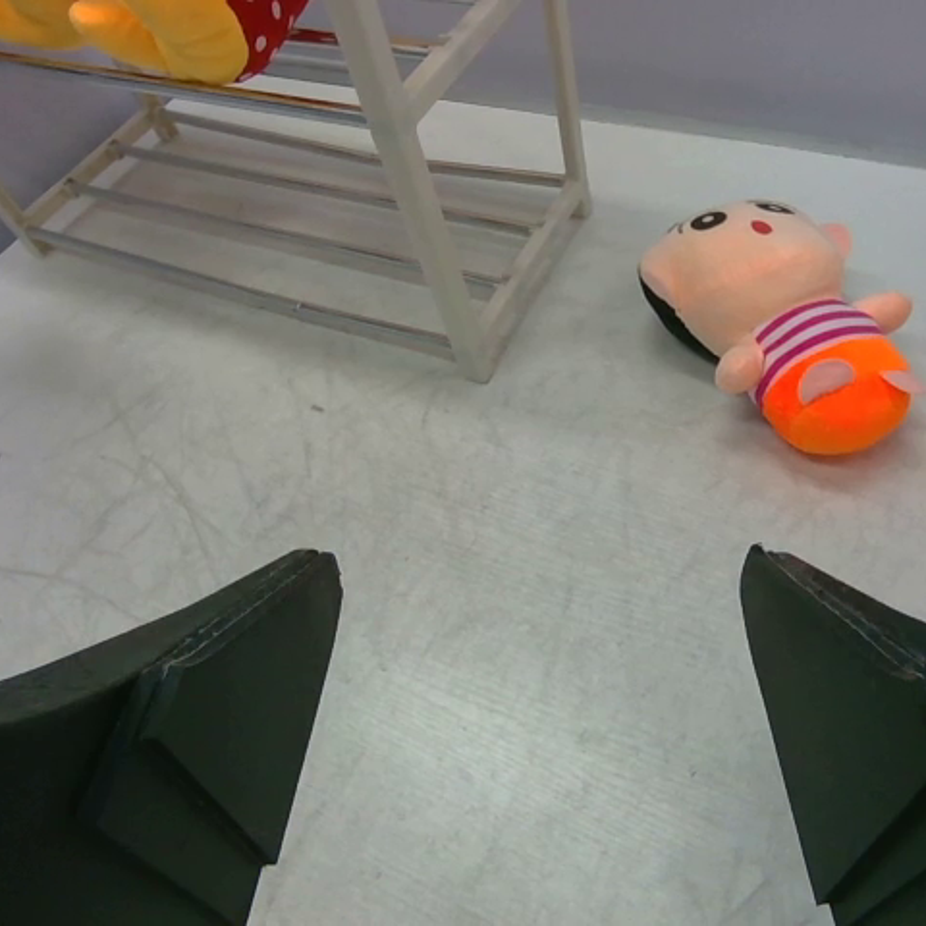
What depth does the camera see the toy at (743, 280) at? Roughly is fine. Answer in a sentence.
The camera is 16 inches from the toy at (743, 280).
Should the jaws be shifted right to match up with the toy at (743, 280)? (Y/N)
Y
